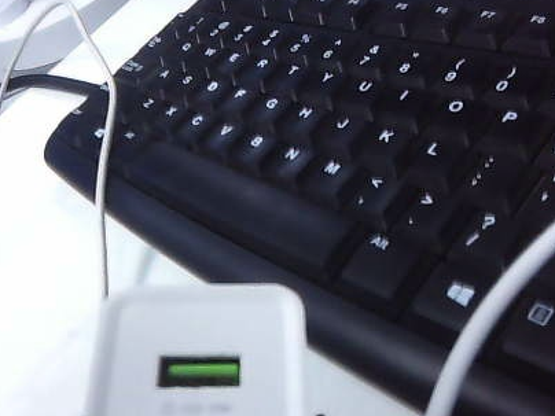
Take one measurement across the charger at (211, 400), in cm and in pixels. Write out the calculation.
Physical size ≈ 3.1 cm
Edge pixels: (87, 400), (305, 400)
Size in the image = 305 − 87 = 218 px
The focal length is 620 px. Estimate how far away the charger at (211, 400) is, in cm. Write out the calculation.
Distance = focal length × physical size / size in the image = 620 × 3.1 / 218 = 8.8 cm
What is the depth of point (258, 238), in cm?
20.1
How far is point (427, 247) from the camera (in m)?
0.171
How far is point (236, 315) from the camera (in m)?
0.096
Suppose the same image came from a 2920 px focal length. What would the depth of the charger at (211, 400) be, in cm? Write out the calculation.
Distance = focal length × physical size / size in the image = 2920 × 3.1 / 218 = 41.5 cm
